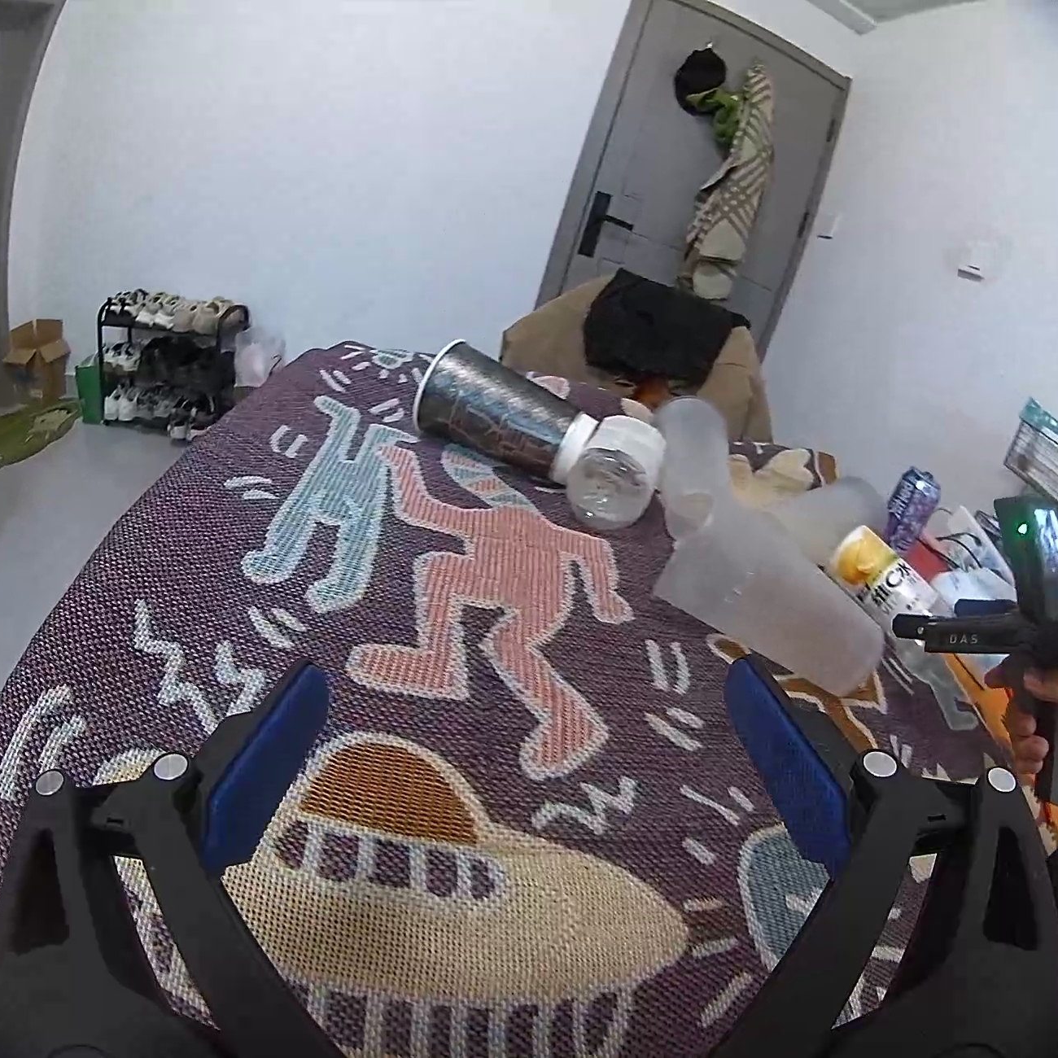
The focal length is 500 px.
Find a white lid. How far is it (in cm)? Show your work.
Position in the image: (580, 431)
Edge pixels: (554, 480), (589, 415)
Span in pixels = sqrt((589 - 554)**2 + (480 - 415)**2) = 74 px
Actual span ~ 5.9 cm
Distance = focal length * actual span / span in pixels = 500 * 5.9 / 74 = 39.9 cm
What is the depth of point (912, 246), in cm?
93.2
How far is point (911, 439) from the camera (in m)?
0.979
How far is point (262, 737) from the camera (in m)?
0.078
